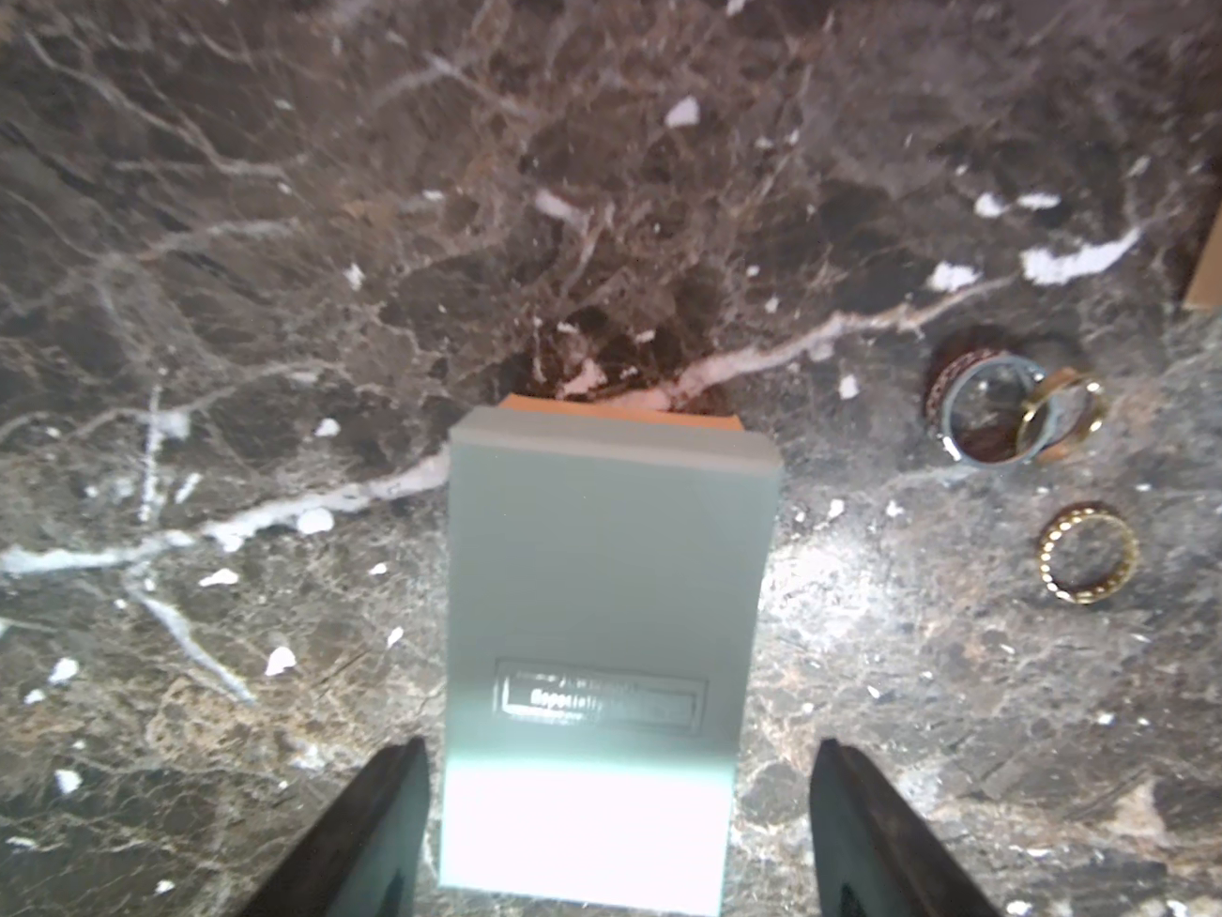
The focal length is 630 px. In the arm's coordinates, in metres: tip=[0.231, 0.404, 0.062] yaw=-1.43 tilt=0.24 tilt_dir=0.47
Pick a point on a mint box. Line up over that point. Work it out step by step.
Mint box: at (609, 597)
Where the gripper would land: (623, 728)
Offset right in the picture ≈ -0.003 m
Offset up in the picture ≈ 0.021 m
Picture right, in the arm's axes = (cos(yaw), sin(yaw)) = (cos(-1.43), sin(-1.43)) = (0.140, -0.990)
Picture up, in the arm's axes = (-sin(yaw), cos(yaw)) = (0.990, 0.140)
Move = offset right × picture right + offset up × picture up = -0.003 × (0.140, -0.990) + 0.021 × (0.990, 0.140) = (0.020, 0.006) m
Target = tip + move = (0.231, 0.404) + (0.020, 0.006) = (0.251, 0.410) m
Distance to move = √(0.020² + 0.006²) = 0.021 m
Already lined up (within 0.02 m)? 0.021 ≥ 0.02, so no
